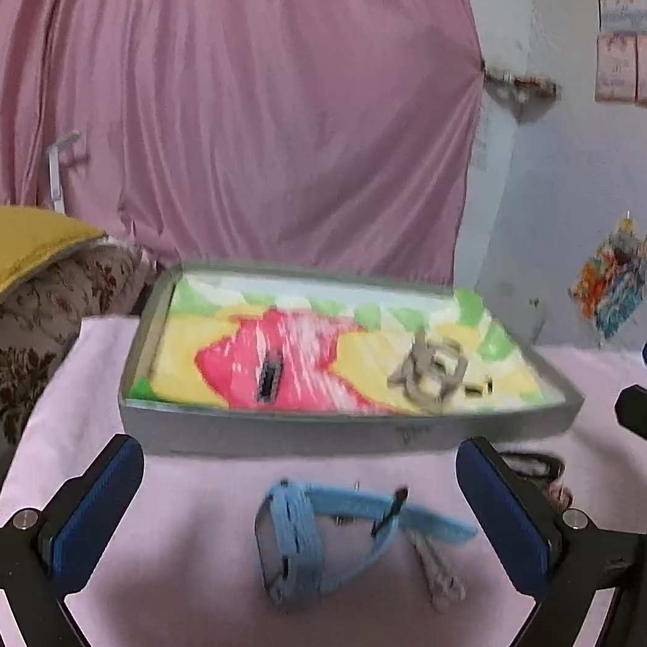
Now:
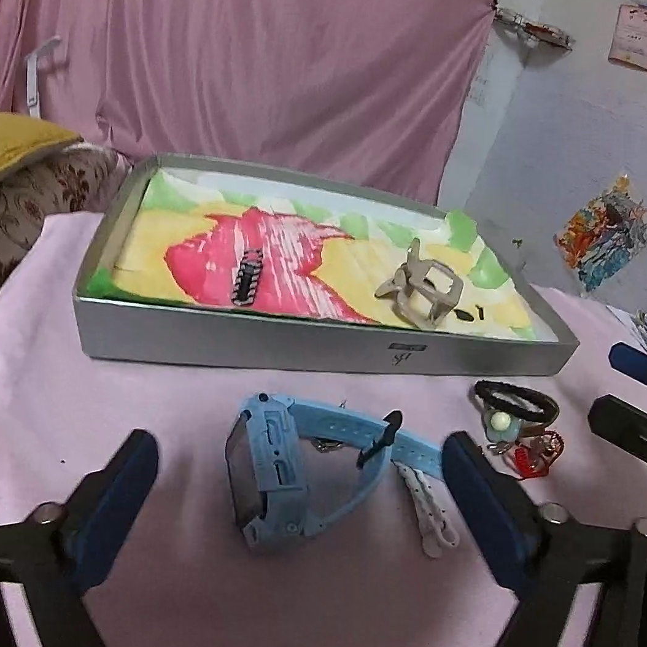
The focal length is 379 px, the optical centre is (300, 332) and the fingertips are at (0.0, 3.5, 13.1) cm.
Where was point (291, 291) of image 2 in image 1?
[310, 387]
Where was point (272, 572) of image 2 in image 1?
[296, 626]
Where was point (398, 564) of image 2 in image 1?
[409, 617]
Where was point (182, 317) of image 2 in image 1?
[213, 415]
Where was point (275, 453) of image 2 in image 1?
[294, 527]
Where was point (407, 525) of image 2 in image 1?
[417, 584]
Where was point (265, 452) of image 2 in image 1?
[285, 526]
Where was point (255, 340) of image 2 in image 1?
[278, 433]
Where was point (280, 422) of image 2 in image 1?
[299, 503]
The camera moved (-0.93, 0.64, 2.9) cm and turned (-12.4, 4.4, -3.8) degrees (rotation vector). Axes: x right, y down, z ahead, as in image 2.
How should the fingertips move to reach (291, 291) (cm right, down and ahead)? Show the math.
Match in image 1: (310, 387)
Lens distortion: too large to triangulate
Depth by eye ≈ 24.4 cm
Right of the camera = (x − centre x) × depth / focal length = (291 − 300) × 24.4 / 379 = -0.6 cm
Down from the camera = (y − centre y) × depth / focal length = (291 − 332) × 24.4 / 379 = -2.6 cm
From the fingertips = (right, down, depth) − fingertips = (-0.6, -2.6, 24.4) − (0.0, 3.5, 13.1) = (-0.6, -6.1, 11.3) cm
Between the fingers? no
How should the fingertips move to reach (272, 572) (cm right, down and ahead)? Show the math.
Match in image 1: (296, 626)
Lens distortion: too large to triangulate
Depth by eye ≈ 11.7 cm
Right of the camera ≈ -1.0 cm
Down from the camera ≈ 8.7 cm
From the fingertips = (right, down, depth) − fingertips = (-1.0, 8.7, 11.7) − (0.0, 3.5, 13.1) = (-1.0, 5.2, -1.4) cm
Between the fingers? no
